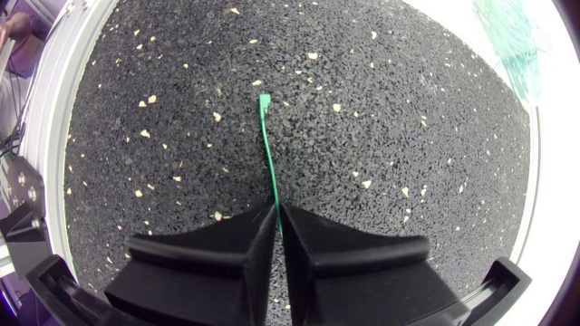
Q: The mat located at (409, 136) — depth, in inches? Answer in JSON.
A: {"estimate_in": 4.7}
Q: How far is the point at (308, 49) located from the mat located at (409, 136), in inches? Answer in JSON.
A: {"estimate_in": 3.5}
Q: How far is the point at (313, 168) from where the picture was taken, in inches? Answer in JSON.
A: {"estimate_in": 4.6}
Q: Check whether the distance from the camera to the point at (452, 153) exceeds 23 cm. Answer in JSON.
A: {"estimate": false}
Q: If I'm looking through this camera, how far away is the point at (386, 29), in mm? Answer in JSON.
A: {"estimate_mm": 121}
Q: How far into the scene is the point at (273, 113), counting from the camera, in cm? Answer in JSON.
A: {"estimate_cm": 11.5}
